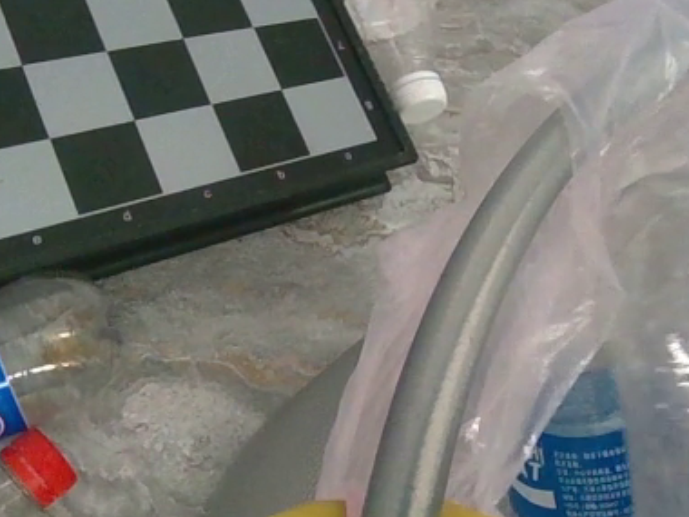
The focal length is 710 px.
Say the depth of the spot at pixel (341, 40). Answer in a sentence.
The spot at pixel (341, 40) has a depth from the camera of 0.404 m.
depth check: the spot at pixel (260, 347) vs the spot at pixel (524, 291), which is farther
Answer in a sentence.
Seen from the camera, of the spot at pixel (260, 347) and the spot at pixel (524, 291) the further one is the spot at pixel (260, 347).
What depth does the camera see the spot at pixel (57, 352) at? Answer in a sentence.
Along the camera's viewing axis, the spot at pixel (57, 352) is 0.290 m out.
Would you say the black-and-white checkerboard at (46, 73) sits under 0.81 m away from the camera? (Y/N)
Y
